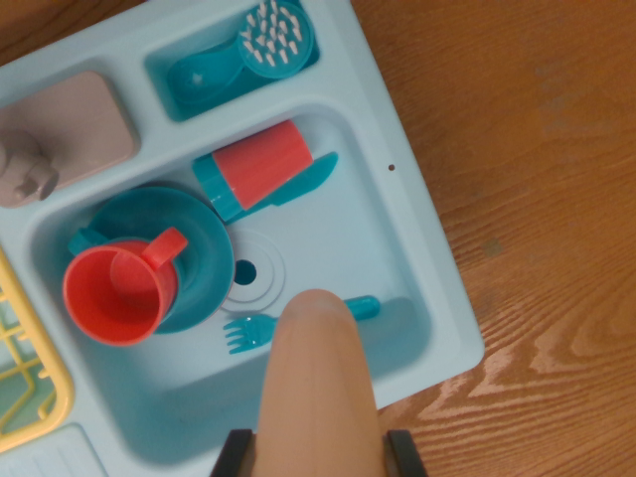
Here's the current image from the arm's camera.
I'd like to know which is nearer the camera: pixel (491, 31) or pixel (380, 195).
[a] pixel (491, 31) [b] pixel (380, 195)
[b] pixel (380, 195)
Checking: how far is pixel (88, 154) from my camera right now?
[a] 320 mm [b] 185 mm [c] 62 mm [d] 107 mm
[a] 320 mm
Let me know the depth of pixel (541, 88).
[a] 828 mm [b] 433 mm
[b] 433 mm
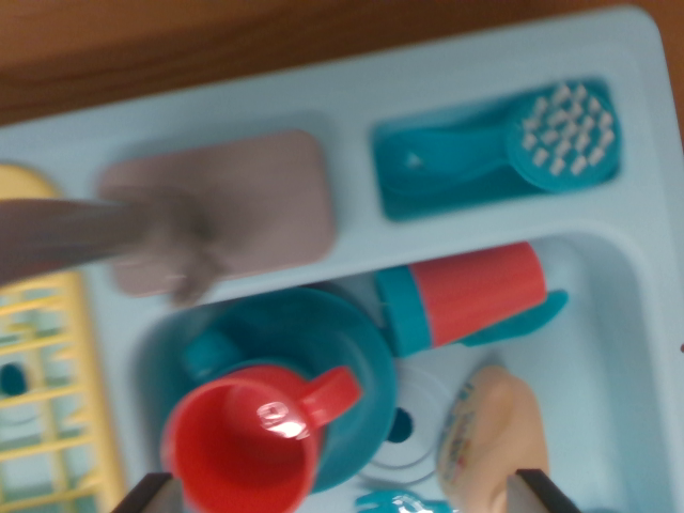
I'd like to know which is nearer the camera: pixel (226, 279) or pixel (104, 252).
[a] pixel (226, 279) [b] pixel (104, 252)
[b] pixel (104, 252)
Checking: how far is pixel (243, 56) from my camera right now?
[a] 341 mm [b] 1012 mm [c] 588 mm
[a] 341 mm
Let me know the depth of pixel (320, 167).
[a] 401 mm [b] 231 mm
[b] 231 mm
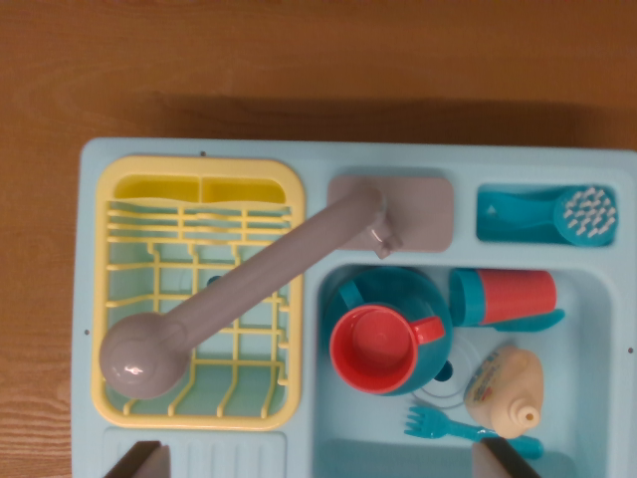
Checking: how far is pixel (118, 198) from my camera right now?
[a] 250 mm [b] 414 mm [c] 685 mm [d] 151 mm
[b] 414 mm
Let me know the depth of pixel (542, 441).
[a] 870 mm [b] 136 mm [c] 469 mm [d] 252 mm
[c] 469 mm
